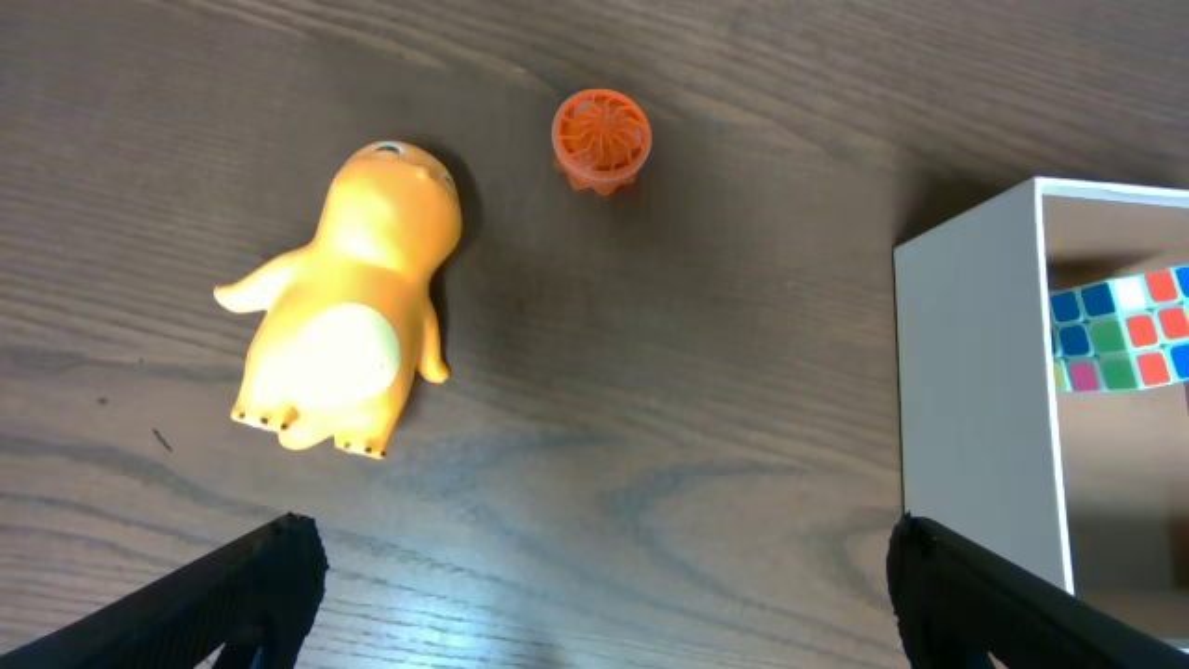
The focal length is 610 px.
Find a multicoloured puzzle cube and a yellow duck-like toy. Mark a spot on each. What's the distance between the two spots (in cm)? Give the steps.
Multicoloured puzzle cube: pixel (1121, 318), depth ≈ 29.7 cm
Yellow duck-like toy: pixel (348, 335), depth ≈ 23.9 cm
Gap across the image ≈ 36.0 cm
Depth gap = 29.7 − 23.9 = 5.8 cm
Total distance = √(gap across the image² + depth gap²) = √(36.0² + 5.8²) = 36.5 cm
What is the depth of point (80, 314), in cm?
28.8
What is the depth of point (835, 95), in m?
0.359
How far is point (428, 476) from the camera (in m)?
0.296
